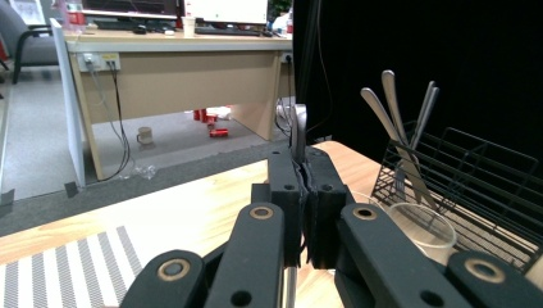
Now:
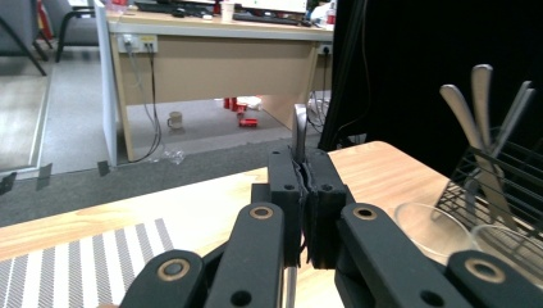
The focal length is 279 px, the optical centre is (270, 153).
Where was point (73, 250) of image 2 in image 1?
[37, 262]
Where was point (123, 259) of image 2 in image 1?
[86, 267]
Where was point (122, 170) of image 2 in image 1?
[91, 189]
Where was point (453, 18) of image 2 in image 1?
[397, 25]
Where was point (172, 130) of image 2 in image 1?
[142, 145]
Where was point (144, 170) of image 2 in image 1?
[114, 187]
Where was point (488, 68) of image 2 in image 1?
[391, 73]
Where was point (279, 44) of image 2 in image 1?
[243, 55]
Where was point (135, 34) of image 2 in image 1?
[95, 52]
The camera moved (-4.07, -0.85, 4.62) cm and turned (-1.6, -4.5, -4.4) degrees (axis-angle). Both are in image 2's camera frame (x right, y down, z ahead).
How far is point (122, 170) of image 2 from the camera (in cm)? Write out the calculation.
Same point in image 1: (91, 189)
Lens distortion: small
Without the rotation = (91, 189) rotated by (1.6, 4.5, 4.4) degrees = (119, 167)
Shift in x = 119 − 122 = -3 px, too small to triangulate
Depth by eye ≈ 148.6 cm
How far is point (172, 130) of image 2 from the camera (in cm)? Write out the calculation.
Same point in image 1: (142, 145)
Lens distortion: small
Without the rotation = (142, 145) rotated by (1.6, 4.5, 4.4) degrees = (169, 129)
Shift in x = 169 − 172 = -3 px, too small to triangulate
Depth by eye ≈ 193.6 cm
